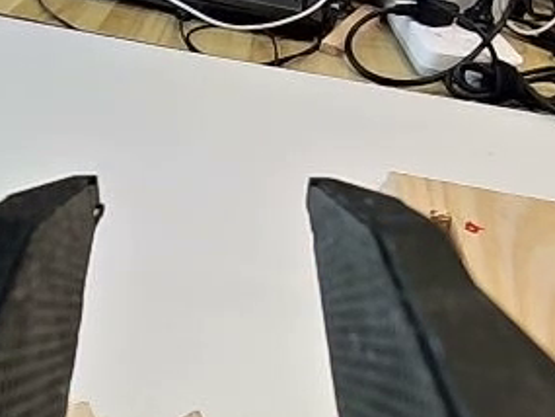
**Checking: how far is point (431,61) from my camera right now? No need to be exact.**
0.54 m

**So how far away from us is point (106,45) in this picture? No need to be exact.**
0.46 m

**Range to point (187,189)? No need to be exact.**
0.35 m

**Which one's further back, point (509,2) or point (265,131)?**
Point (509,2)

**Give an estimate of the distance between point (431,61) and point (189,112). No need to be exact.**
0.24 m

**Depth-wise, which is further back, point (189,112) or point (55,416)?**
Point (189,112)

